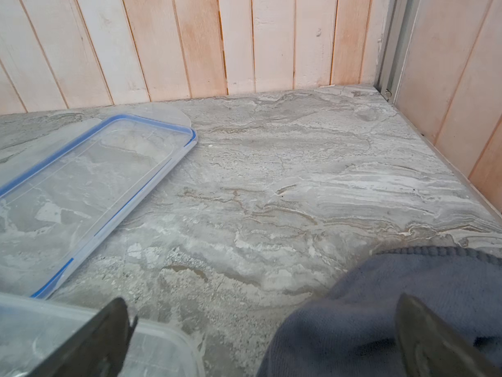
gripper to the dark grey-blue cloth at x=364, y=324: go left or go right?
right
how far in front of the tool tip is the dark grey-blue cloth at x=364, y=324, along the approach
0.023 meters
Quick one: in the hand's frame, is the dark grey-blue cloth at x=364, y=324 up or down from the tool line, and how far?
down 0.039 meters
